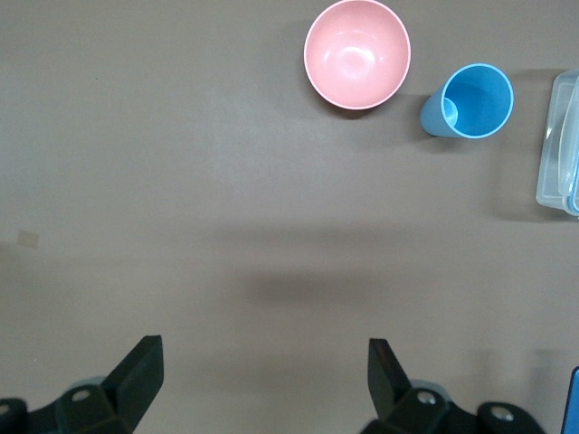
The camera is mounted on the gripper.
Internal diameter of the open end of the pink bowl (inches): 5.0 inches
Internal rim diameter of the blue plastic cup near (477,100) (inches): 3.0 inches
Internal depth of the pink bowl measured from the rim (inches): 1.5 inches
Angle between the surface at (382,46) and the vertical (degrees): 47 degrees
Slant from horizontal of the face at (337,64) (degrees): 10 degrees
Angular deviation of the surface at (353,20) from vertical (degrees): 41 degrees
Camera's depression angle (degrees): 82 degrees
